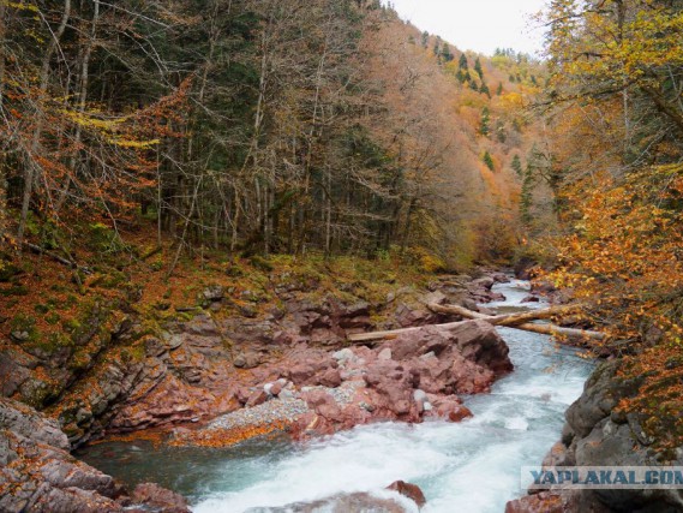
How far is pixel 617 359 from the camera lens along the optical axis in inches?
295

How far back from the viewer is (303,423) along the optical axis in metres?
10.2

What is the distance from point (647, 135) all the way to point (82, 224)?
51.5 ft

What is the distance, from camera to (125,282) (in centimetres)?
1196

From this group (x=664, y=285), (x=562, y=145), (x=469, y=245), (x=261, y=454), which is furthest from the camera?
(x=469, y=245)

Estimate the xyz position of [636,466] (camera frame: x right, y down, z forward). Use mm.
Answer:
(3627, 2580, 5599)

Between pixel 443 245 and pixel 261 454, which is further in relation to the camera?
pixel 443 245

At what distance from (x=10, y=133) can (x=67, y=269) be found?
6.75 metres

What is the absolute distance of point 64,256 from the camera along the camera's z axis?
11334 millimetres

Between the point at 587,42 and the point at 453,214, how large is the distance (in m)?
20.8

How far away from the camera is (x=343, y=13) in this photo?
19.6 m

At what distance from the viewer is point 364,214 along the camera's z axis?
19.6 m

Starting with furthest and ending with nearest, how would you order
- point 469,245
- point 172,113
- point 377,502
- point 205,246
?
point 469,245 → point 205,246 → point 172,113 → point 377,502

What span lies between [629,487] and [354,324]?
11.7 m

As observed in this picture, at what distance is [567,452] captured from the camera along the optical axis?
7.51 meters

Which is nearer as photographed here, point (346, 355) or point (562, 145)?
point (346, 355)

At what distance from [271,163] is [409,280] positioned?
36.6ft

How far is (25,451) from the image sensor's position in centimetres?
609

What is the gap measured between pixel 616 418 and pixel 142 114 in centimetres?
976

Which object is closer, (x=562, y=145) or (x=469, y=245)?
(x=562, y=145)

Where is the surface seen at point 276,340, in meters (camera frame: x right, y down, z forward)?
(-1.98, 2.57, 13.93)

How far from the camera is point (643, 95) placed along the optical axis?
39.9ft

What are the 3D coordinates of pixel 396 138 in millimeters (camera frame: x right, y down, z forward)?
(2669, -5689, 22019)
